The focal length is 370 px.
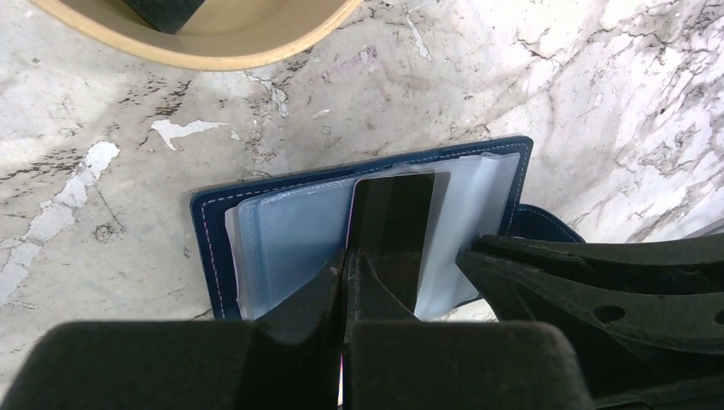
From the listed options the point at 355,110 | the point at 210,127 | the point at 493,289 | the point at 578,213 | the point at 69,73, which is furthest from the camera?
the point at 578,213

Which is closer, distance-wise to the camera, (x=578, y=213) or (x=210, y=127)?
(x=210, y=127)

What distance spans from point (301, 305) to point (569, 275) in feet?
0.407

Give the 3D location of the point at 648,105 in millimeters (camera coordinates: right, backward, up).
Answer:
(178, -231, 66)

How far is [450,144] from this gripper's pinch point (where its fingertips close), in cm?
6.8

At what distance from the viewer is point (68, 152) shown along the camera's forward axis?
0.328 ft

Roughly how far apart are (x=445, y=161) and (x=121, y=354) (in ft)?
0.482

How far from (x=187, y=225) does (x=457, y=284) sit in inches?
5.69

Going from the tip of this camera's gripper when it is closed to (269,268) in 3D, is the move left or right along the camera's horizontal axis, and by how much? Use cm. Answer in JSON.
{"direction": "left", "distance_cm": 2.8}

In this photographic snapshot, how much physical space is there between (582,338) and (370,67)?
0.426 ft

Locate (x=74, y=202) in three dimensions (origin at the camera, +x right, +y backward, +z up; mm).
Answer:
(-84, -106, 2)

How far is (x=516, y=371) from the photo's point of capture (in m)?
0.031

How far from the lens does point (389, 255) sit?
0.168m

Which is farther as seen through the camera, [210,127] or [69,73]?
[210,127]

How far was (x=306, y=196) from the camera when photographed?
0.134m

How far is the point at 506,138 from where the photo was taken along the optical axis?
181mm

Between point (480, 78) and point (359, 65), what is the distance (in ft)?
0.192

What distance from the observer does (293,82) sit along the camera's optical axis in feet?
0.395

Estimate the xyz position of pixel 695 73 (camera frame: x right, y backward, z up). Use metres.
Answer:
(0.216, -0.241, 0.090)

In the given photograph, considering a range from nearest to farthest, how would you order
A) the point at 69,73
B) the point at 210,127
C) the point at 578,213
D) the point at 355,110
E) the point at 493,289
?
the point at 69,73
the point at 210,127
the point at 355,110
the point at 493,289
the point at 578,213

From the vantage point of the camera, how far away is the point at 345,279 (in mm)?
108

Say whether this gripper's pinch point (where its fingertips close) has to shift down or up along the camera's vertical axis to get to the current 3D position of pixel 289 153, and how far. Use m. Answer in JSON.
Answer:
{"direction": "up", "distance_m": 0.039}

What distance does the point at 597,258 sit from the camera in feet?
0.484

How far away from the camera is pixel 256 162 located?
127 mm

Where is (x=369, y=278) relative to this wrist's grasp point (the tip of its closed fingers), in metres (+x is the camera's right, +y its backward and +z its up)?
(0.008, 0.041, -0.001)

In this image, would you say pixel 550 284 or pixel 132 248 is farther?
pixel 550 284

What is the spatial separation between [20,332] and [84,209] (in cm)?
4.7
